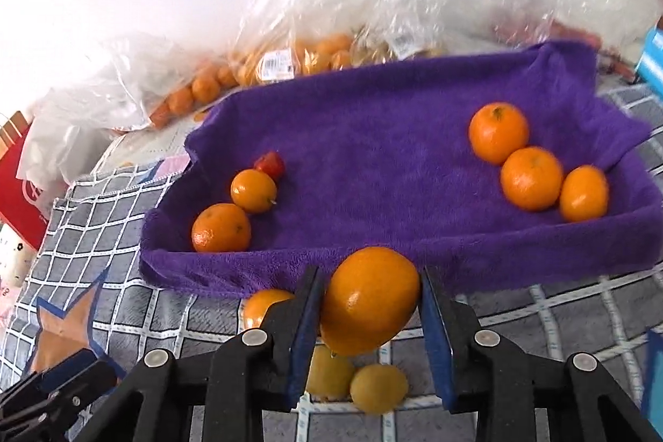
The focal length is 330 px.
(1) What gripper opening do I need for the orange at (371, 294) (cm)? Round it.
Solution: 3cm.
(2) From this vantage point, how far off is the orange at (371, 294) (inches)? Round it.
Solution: 4in.
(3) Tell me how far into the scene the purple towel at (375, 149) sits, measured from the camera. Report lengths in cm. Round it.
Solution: 26cm.
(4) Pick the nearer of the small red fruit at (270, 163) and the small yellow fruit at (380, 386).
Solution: The small yellow fruit.
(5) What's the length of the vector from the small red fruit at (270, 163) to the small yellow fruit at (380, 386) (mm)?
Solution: 175mm.
